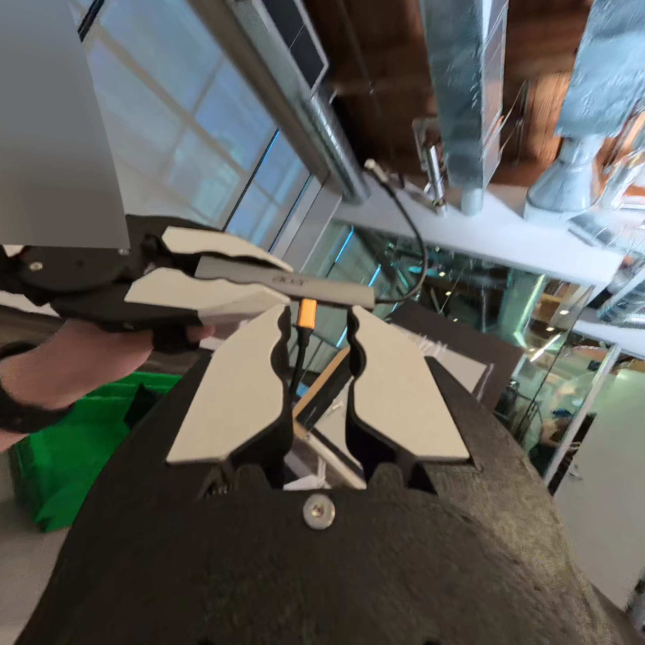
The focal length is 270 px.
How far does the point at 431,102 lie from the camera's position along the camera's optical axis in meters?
2.646

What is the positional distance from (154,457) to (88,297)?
0.433 ft

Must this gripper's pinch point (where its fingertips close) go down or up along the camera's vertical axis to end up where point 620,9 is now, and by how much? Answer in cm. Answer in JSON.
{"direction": "up", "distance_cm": 131.3}

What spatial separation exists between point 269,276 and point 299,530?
150 mm

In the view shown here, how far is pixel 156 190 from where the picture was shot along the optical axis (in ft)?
8.126

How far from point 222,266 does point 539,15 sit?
112.99 inches

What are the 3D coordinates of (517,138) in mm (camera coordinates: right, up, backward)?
(1810, 1705, -2508)

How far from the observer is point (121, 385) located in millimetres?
481

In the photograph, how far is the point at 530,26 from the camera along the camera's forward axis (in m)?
1.756

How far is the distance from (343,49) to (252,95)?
96.8 centimetres

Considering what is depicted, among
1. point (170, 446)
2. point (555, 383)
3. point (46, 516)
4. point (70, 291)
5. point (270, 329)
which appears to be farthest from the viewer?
point (555, 383)

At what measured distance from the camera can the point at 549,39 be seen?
1.670 meters

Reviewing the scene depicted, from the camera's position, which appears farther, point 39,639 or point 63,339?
point 63,339

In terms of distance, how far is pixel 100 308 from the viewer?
146mm

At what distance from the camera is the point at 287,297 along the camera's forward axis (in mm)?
177

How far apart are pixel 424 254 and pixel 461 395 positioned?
2.010 ft

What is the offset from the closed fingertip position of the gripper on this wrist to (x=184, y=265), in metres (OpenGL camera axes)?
(-0.094, 0.032, -0.041)

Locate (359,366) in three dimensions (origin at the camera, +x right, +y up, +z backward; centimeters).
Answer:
(1.3, -1.5, -9.4)

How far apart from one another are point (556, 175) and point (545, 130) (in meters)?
0.712

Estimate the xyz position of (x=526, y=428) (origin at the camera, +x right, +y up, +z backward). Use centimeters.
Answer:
(316.3, -164.0, -420.1)

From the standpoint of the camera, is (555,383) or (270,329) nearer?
(270,329)

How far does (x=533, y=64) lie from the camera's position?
1726mm

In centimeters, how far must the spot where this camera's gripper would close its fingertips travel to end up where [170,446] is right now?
9.5

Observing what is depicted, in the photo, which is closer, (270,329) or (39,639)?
(39,639)

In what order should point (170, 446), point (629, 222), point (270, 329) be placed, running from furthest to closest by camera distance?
point (629, 222) → point (270, 329) → point (170, 446)

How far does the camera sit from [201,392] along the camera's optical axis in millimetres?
80

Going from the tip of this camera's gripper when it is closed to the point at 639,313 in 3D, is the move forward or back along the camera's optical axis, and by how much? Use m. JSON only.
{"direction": "forward", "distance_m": 2.427}
